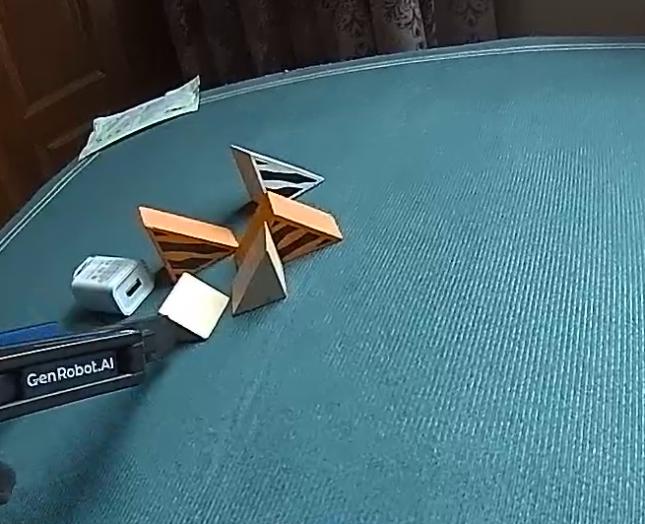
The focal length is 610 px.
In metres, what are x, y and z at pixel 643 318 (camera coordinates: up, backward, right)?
(-0.019, -0.209, 0.122)

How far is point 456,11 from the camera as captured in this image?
30.71 inches

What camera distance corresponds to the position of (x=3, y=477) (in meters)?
0.20

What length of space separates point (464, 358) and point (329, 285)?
0.289 ft

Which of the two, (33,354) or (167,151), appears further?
(167,151)

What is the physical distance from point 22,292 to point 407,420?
33.5 centimetres

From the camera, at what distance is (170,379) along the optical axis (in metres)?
0.27

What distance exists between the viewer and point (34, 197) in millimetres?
599

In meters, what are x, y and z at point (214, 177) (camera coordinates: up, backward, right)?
(0.065, -0.457, -0.084)

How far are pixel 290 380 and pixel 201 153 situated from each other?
31.7 cm

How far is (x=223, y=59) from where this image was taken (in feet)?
3.38

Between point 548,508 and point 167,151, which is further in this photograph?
point 167,151

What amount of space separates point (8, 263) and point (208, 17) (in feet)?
2.19

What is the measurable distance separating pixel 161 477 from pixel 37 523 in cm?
6.6

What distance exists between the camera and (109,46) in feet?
3.75

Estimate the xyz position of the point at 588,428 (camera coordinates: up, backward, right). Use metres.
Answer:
(-0.053, -0.178, 0.085)

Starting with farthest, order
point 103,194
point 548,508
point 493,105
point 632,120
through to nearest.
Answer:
point 103,194 > point 493,105 > point 632,120 > point 548,508

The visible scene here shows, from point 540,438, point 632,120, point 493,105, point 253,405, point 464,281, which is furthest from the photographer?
point 493,105

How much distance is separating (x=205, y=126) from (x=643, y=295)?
453 mm

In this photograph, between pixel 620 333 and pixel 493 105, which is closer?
pixel 620 333

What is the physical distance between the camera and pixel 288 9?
3.035 feet

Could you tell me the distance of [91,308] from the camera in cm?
35.0

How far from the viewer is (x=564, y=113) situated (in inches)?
15.10
